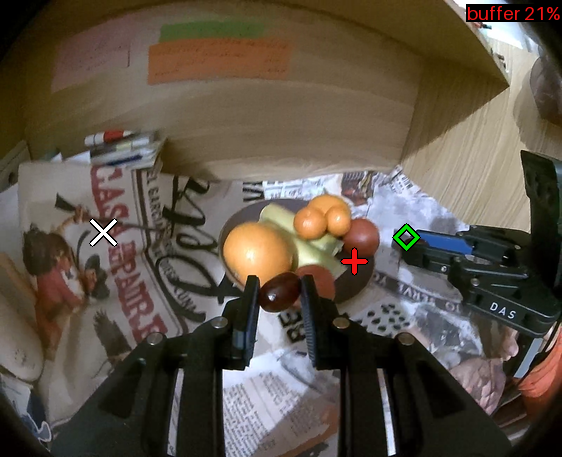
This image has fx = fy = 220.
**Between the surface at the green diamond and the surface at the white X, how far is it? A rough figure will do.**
44 centimetres.

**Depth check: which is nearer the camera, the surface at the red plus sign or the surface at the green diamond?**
The surface at the red plus sign.

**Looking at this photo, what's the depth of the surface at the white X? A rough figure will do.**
19 centimetres.

